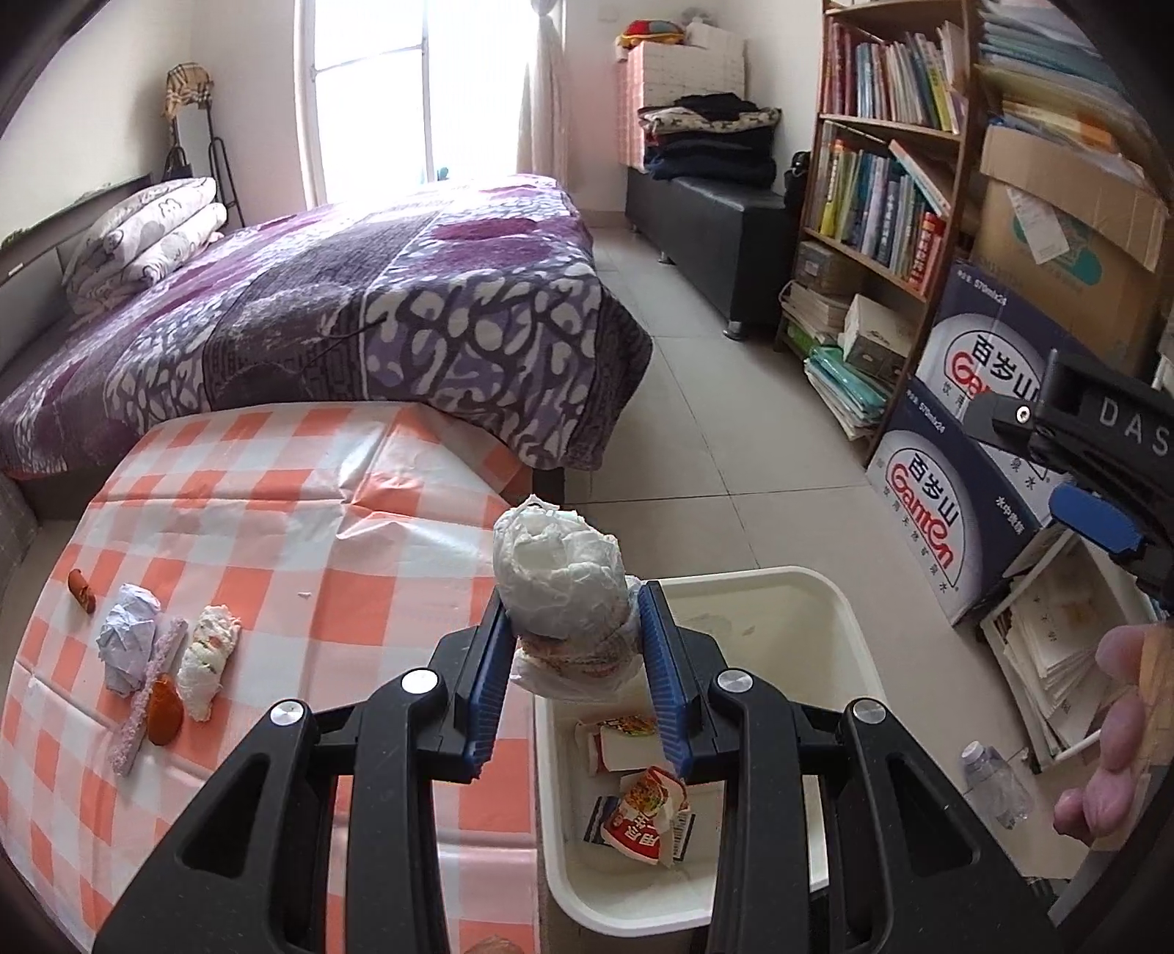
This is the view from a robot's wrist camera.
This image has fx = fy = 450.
| the white plastic bag wad near [569, 597] breadth | 0.032 meters |
| depth reading for the white trash bin near [784, 624] | 0.330 meters |
| camera range to the purple patterned blanket near [462, 299] | 0.467 meters |
| the white plastic bag wad near [569, 597] observed depth | 0.098 meters |
